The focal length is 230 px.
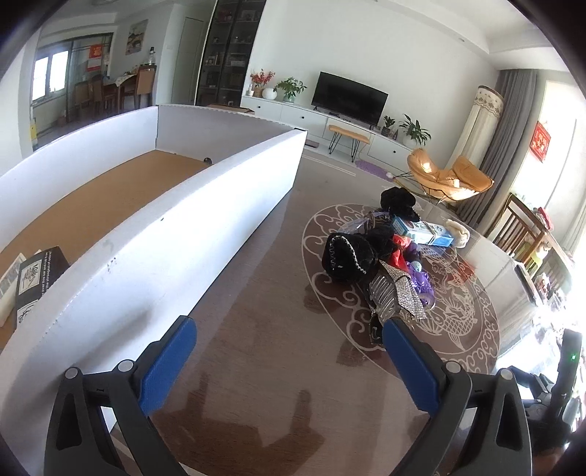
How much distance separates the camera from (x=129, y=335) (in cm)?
9.0

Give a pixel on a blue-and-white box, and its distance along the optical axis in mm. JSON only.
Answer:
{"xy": [421, 230], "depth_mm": 314}

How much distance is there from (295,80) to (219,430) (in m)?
3.17

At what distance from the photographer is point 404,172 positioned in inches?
94.08

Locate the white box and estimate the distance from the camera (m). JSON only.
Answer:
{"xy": [176, 234], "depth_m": 0.105}

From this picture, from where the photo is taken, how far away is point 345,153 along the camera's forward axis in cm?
247.7

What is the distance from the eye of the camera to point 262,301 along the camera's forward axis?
0.19m

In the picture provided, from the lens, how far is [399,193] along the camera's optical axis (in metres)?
0.32

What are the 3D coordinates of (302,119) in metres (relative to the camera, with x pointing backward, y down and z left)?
(-2.429, -1.661, -0.186)

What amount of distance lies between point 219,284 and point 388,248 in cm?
16.3

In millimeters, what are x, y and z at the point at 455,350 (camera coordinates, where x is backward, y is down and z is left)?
(-184, 109, -189)

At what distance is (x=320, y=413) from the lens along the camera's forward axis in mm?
126

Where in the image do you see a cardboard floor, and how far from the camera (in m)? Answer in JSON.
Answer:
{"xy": [99, 194], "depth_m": 0.231}

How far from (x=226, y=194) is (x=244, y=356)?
0.11 meters

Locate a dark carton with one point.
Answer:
(34, 282)

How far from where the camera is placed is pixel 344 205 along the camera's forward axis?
35.1 centimetres

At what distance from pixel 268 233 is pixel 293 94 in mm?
2908

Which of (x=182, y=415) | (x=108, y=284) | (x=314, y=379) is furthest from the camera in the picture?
(x=314, y=379)

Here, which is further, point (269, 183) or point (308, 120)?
point (308, 120)

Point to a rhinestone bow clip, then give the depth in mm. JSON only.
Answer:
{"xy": [400, 293], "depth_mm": 169}

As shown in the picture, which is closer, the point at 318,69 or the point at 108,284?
the point at 108,284

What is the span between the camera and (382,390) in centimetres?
14.5

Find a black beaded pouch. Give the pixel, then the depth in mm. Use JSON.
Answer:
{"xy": [345, 256], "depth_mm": 195}
